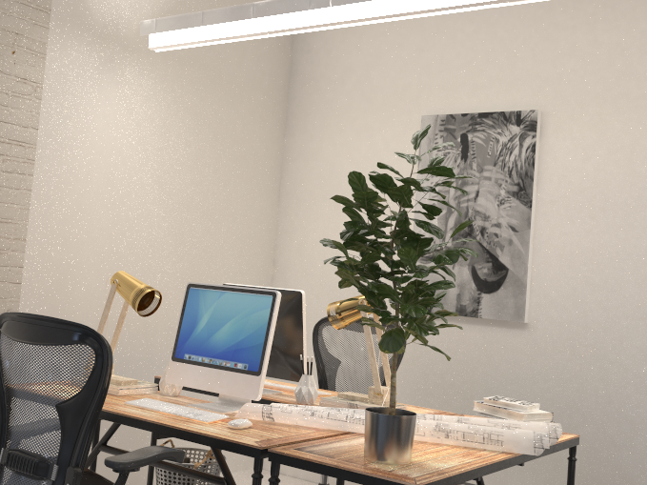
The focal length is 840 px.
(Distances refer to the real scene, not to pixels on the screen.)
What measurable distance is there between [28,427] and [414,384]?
2835 millimetres

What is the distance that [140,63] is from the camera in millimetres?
4683

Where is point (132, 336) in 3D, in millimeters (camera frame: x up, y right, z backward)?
(-529, -1070, -4735)

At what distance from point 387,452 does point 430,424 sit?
446 mm

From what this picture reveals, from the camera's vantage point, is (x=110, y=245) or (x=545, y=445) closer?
(x=545, y=445)

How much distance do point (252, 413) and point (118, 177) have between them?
6.51 feet

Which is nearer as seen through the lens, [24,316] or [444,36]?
[24,316]

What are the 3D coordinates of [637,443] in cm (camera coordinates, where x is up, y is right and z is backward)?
(-101, 158, -433)

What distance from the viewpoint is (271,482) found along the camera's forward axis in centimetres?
265

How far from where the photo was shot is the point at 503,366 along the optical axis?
476cm

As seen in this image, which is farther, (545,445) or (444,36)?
(444,36)

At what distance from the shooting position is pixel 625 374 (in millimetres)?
4383

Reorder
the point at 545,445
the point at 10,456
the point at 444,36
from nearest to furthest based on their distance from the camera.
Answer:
the point at 10,456 → the point at 545,445 → the point at 444,36

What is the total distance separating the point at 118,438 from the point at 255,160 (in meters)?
1.96

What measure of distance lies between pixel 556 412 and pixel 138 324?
2339 millimetres

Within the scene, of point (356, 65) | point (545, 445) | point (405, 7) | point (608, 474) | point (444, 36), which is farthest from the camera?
point (356, 65)

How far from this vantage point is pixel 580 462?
4478mm

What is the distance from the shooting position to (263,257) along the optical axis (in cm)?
565

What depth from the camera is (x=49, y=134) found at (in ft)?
13.8

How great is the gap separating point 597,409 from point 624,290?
633 millimetres

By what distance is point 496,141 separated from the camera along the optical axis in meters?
4.84

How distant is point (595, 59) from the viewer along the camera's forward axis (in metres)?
4.60

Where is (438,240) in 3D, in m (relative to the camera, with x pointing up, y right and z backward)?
(0.01, 0.68, -5.00)
